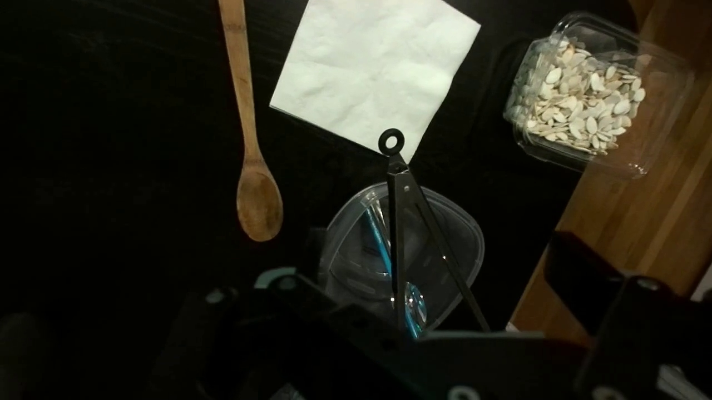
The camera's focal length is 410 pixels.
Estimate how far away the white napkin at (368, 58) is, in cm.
42.3
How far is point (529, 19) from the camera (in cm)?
43.9
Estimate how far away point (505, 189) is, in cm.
50.3
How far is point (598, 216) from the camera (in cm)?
149.4
